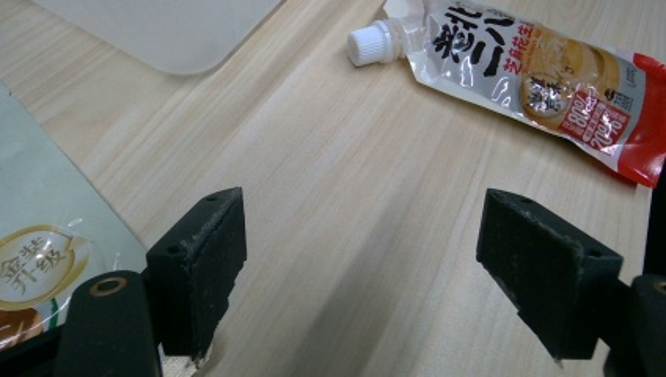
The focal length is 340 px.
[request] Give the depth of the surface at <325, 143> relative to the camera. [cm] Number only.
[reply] 16.1
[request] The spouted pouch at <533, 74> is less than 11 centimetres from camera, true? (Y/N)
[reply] N
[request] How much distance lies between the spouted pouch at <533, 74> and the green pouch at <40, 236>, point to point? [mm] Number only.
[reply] 227
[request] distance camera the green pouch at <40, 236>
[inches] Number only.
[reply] 4.9
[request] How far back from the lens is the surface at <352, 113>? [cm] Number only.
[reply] 17.0
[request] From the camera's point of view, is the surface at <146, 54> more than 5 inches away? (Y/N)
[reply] Y
